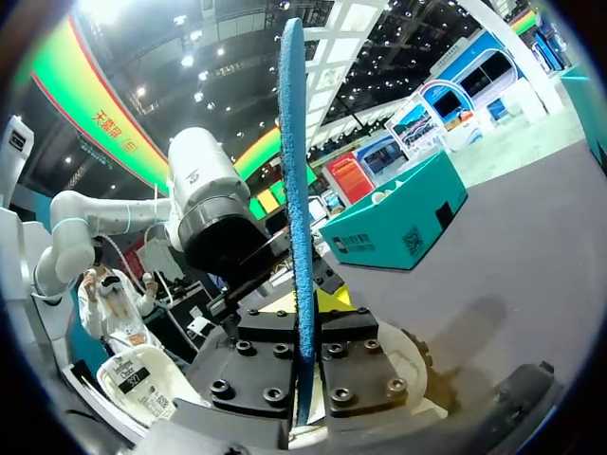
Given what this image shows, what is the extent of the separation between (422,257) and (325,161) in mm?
8507

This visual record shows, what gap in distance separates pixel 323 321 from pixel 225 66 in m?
6.45

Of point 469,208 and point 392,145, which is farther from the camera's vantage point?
point 392,145

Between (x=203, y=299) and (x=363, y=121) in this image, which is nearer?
(x=203, y=299)

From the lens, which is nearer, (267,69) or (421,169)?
(421,169)

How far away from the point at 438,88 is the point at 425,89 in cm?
49.2

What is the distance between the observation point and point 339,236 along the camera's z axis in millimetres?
543

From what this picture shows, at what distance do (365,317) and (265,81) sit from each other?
715.8 centimetres

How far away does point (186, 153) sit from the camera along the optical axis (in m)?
0.24

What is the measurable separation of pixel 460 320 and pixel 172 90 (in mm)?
6520

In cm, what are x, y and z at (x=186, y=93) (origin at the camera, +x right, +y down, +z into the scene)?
(-350.3, -360.1, 419.8)

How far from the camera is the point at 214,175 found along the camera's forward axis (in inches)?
8.55

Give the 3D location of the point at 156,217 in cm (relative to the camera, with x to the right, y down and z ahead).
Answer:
(-48.2, -0.1, 50.8)

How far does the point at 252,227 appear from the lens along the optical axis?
0.566 feet

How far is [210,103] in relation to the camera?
5038 mm

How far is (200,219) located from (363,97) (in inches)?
398.11

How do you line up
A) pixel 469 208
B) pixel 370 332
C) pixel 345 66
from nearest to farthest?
pixel 370 332, pixel 469 208, pixel 345 66

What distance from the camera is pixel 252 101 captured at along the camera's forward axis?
6.00 metres

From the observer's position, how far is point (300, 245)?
0.07 metres

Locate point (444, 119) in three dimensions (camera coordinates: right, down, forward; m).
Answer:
(4.184, -3.003, 4.569)

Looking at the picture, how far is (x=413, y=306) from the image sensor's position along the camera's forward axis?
231 millimetres

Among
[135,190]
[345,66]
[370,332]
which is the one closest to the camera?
[370,332]

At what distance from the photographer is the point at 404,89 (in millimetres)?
7636
